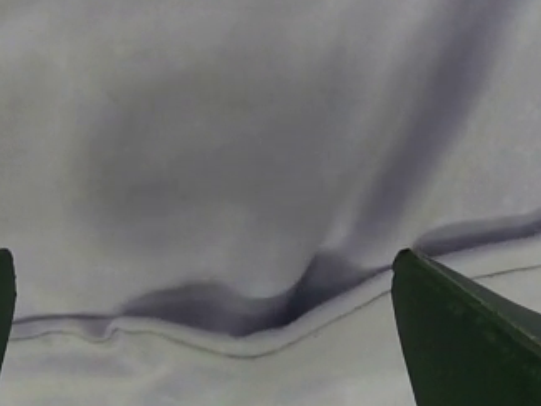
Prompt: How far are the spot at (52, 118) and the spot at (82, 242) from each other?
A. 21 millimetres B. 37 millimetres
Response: B. 37 millimetres

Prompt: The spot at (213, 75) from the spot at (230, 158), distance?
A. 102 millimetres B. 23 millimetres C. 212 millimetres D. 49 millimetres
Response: B. 23 millimetres

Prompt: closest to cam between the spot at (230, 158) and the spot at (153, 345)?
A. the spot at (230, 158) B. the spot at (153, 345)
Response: A. the spot at (230, 158)

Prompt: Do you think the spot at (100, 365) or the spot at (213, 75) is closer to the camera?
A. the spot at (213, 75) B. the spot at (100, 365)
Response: A. the spot at (213, 75)

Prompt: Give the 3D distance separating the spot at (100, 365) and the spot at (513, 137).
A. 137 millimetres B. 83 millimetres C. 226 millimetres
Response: A. 137 millimetres

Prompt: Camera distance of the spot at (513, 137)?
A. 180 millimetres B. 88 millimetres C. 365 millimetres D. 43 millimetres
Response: A. 180 millimetres

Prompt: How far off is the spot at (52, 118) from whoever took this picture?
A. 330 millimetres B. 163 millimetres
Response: B. 163 millimetres

